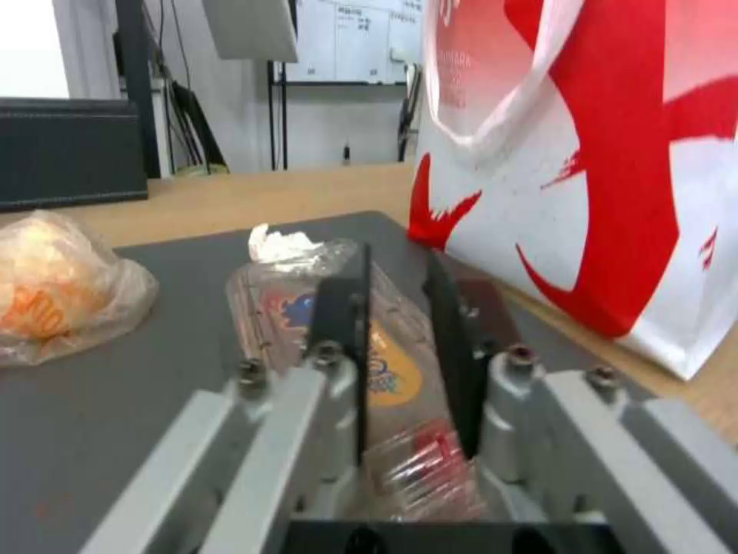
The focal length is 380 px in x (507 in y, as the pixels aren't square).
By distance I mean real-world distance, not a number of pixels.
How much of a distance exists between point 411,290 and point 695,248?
20.5 centimetres

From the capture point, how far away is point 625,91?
0.748 feet

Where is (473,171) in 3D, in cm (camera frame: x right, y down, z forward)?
(9.2, -7.1, 32.8)

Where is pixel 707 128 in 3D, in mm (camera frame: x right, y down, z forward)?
(202, -66, 219)

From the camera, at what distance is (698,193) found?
0.23 meters

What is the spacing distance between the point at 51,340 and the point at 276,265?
164mm

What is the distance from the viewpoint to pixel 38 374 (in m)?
0.23

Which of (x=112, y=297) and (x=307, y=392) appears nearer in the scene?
(x=307, y=392)

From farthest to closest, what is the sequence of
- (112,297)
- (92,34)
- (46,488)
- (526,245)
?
(92,34) > (526,245) > (112,297) > (46,488)

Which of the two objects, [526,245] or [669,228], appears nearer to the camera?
[669,228]

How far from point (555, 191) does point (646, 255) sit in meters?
0.07

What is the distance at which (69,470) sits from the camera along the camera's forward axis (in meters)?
0.18

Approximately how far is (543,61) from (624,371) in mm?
176

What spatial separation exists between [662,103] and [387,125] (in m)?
3.12

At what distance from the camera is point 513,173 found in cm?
29.4

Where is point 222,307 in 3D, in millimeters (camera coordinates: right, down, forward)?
(-122, 19, 309)

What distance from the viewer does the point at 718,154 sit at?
0.728 ft

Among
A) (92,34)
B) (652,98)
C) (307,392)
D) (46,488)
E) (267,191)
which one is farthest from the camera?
(92,34)

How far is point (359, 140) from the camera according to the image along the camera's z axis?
10.228 feet

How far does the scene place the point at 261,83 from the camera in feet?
8.71

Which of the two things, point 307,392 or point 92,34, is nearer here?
point 307,392

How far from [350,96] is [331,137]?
28.7 cm

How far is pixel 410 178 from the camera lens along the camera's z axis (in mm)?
728
